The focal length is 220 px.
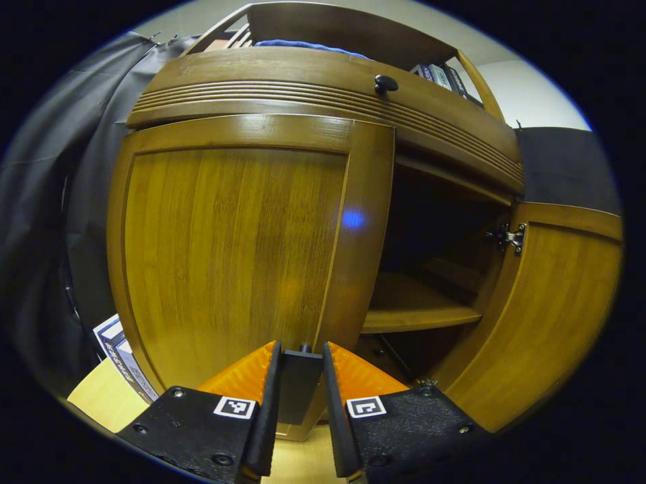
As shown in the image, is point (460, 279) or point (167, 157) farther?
point (460, 279)

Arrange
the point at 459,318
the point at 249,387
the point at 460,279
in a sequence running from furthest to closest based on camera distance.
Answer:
the point at 460,279 > the point at 459,318 > the point at 249,387

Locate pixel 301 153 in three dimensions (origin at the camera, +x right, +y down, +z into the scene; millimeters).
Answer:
(-14, -71, 140)

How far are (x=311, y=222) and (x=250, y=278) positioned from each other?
0.219 feet

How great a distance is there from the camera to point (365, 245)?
0.150 metres

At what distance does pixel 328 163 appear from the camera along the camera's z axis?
14.2cm

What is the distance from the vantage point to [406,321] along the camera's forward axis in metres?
0.255

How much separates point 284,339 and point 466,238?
1.241 ft

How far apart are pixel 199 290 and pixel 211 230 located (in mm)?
59

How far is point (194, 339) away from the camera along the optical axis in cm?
16.3

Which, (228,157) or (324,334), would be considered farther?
(324,334)

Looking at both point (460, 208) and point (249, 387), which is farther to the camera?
point (460, 208)

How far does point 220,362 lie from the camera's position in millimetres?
168

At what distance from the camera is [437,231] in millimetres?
441

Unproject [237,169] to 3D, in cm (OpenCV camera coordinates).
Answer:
(-6.1, -6.1, 14.0)

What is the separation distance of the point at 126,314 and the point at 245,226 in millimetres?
194

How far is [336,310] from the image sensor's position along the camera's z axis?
0.157 meters

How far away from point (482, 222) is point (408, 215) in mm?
186

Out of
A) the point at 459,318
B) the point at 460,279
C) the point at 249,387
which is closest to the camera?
the point at 249,387

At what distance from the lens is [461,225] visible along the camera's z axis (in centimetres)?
37.0

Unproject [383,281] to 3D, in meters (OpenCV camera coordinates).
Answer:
(0.127, 0.093, 0.433)

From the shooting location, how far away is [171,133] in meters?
0.128

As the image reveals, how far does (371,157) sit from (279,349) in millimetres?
162
